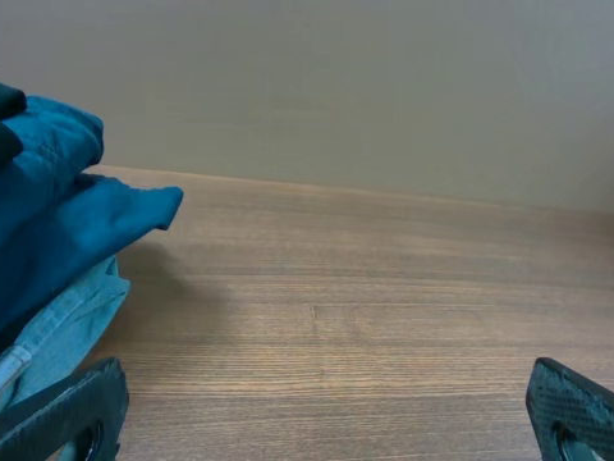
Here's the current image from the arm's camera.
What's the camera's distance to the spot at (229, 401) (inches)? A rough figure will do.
11 in
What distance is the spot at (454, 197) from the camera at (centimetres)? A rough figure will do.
66 cm
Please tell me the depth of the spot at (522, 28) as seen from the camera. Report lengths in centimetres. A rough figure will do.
53 cm
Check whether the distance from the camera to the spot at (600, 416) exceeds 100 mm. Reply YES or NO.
NO
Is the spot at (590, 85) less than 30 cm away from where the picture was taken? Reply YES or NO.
NO
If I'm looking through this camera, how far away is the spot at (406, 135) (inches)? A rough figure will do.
24 in
